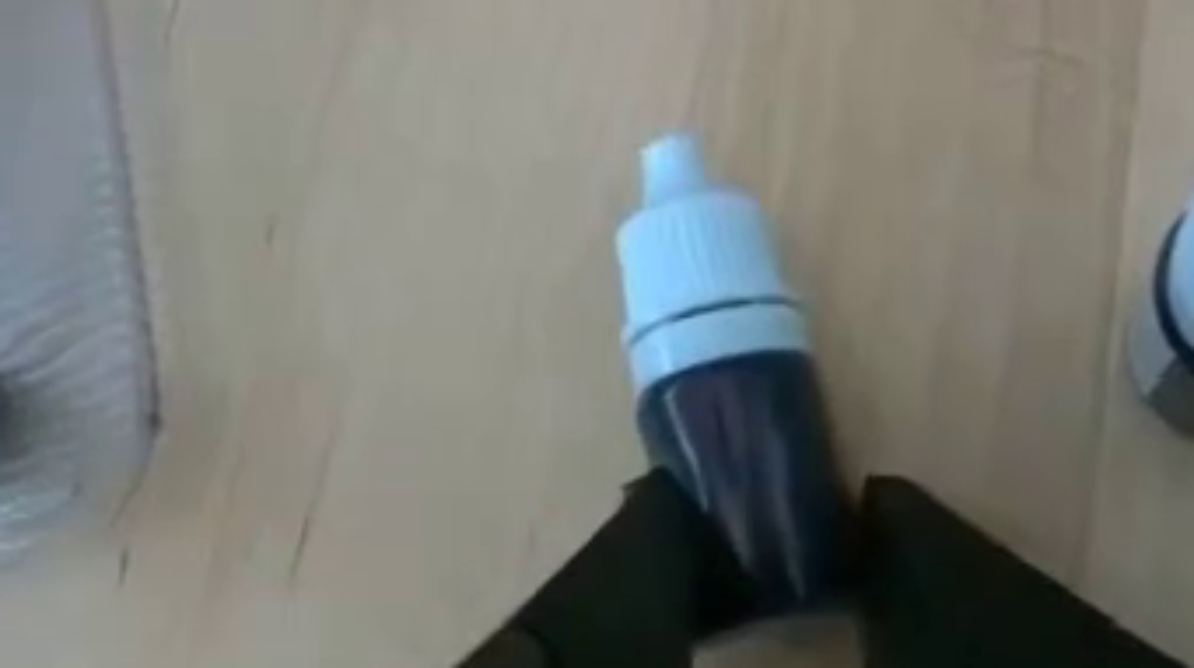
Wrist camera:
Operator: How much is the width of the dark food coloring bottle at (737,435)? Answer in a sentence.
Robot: I'd estimate 0.6 in.
